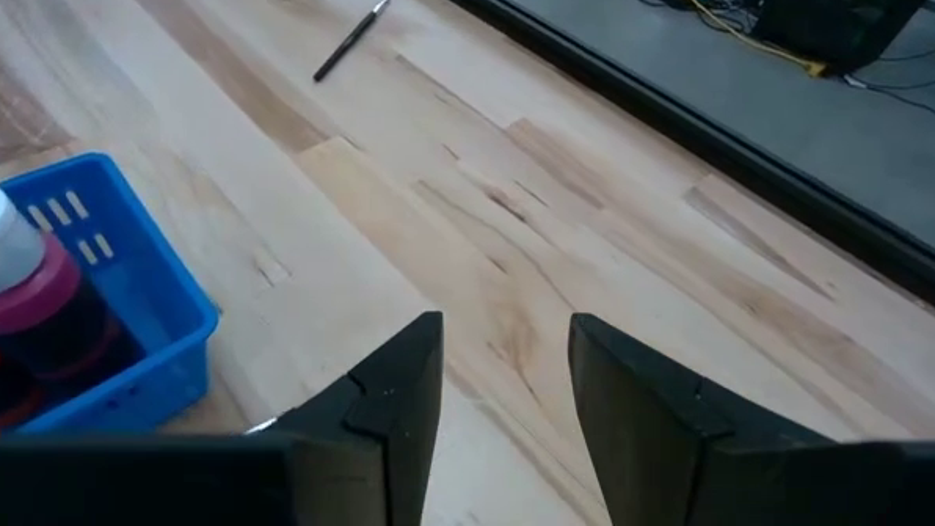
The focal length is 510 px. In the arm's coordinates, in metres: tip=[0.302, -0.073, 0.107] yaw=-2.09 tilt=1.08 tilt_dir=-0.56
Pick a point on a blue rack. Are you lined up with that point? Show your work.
Blue rack: pixel (130, 300)
Where the gripper would land if lowered vertically: (459, 498)
Gap right in the image ≈ -0.155 m
Gap up in the image ≈ 0.078 m
Image right, in the arm's axes = (cos(yaw), sin(yaw)) = (cos(-2.09), sin(-2.09)) = (-0.496, -0.868)
Image up, in the arm's axes = (-sin(yaw), cos(yaw)) = (0.868, -0.496)
Move = gap right × image right + gap up × image up = -0.155 × (-0.496, -0.868) + 0.078 × (0.868, -0.496) = (0.145, 0.096) m
Target = tip + move = (0.302, -0.073) + (0.145, 0.096) = (0.447, 0.023) m
Distance to move = √(0.145² + 0.096²) = 0.174 m
Lined up (within 0.02 m)? 0.174 ≥ 0.02, so no
